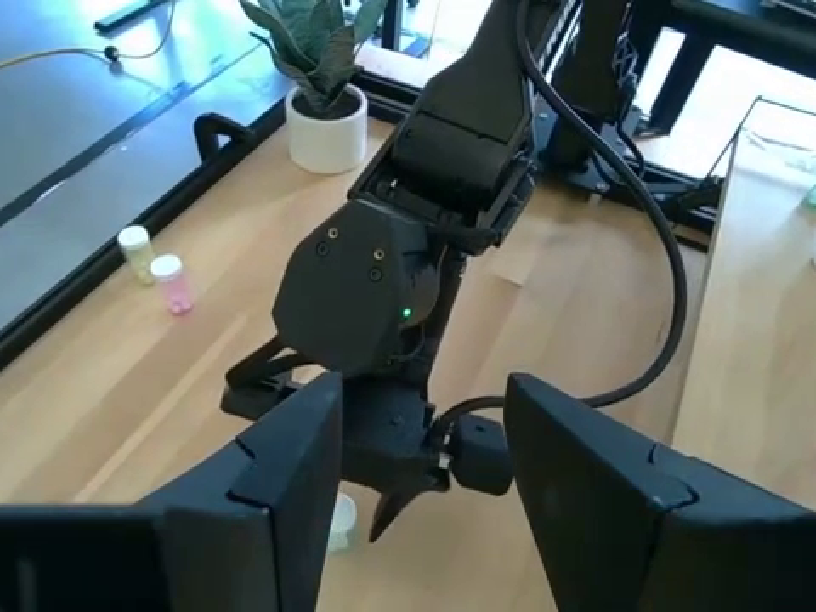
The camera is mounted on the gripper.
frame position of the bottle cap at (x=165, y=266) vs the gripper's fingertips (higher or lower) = Higher.
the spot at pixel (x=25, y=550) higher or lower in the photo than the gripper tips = Lower.
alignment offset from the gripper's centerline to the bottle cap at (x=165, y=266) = Left 20.1 centimeters / down 7.8 centimeters.
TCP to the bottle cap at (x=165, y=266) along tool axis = 39.2 centimeters.
